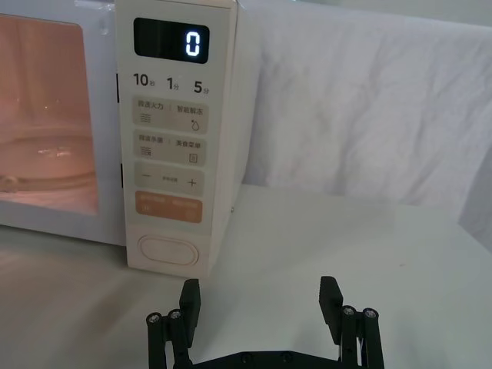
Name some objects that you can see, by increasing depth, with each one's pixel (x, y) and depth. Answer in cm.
white microwave oven: [127, 123], 23.2 cm
white cloth: [350, 103], 54.5 cm

